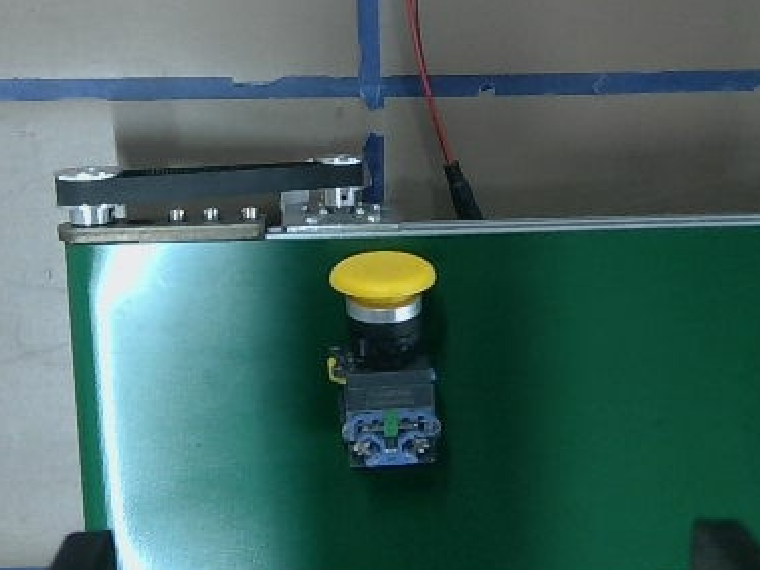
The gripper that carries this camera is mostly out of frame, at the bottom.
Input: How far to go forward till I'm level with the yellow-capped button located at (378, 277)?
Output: 19.6 centimetres forward.
